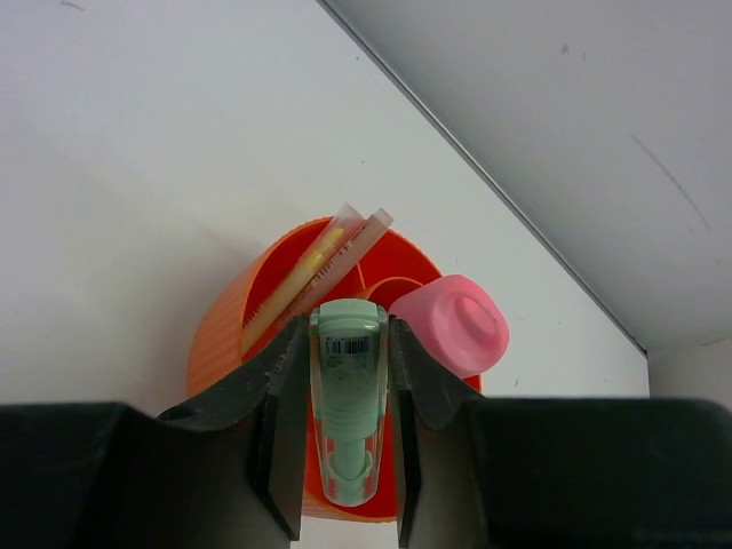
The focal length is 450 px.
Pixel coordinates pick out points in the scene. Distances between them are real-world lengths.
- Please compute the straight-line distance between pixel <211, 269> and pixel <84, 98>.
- approximately 131 millimeters
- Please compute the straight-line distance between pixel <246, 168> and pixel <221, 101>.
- approximately 60 millimeters
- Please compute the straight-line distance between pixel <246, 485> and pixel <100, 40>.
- approximately 344 millimeters
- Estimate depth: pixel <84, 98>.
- approximately 277 millimeters
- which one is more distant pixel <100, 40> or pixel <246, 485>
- pixel <100, 40>
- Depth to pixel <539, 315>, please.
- approximately 529 millimeters
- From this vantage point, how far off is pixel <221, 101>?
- approximately 346 millimeters
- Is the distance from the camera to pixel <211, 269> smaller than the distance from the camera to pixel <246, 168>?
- yes
